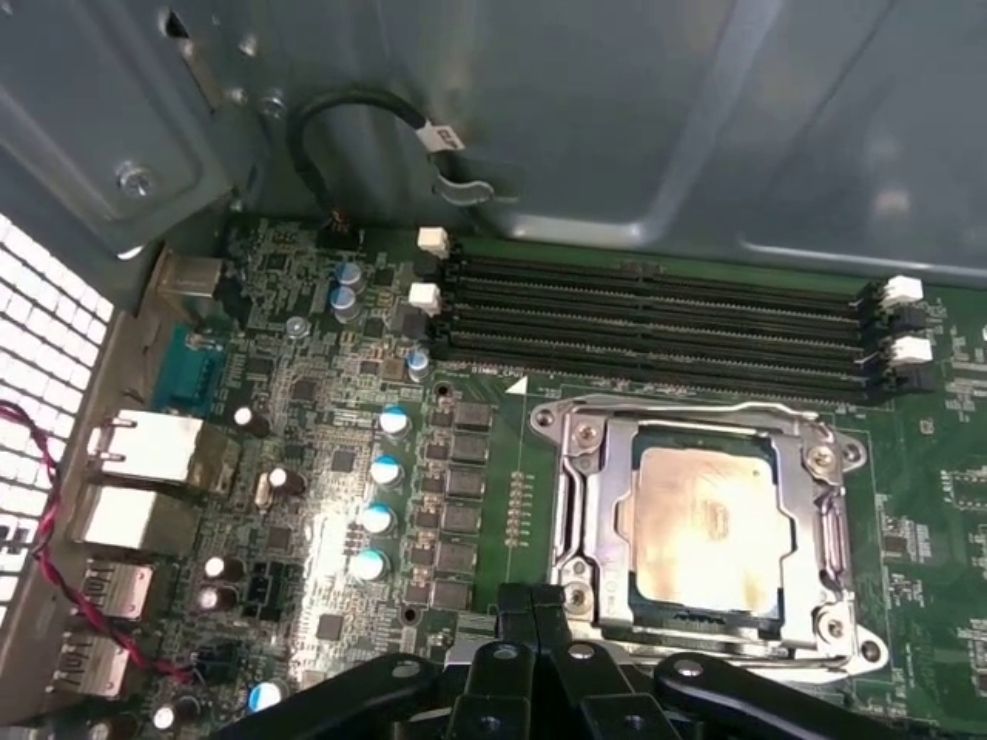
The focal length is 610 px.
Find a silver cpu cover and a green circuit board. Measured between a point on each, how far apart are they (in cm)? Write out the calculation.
Silver cpu cover: at (700, 515), depth: about 17.1 cm
Green circuit board: at (324, 386), depth: about 19.1 cm
Difference across the image: about 11.6 cm
Depth difference = 19.1 - 17.1 = 2.0 cm
Total distance = sqrt(difference across the image^2 + depth difference^2) = sqrt(11.6^2 + 2.0^2) = 11.8 cm
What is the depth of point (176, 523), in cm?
16.3
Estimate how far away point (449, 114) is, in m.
0.166
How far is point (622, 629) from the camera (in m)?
0.164
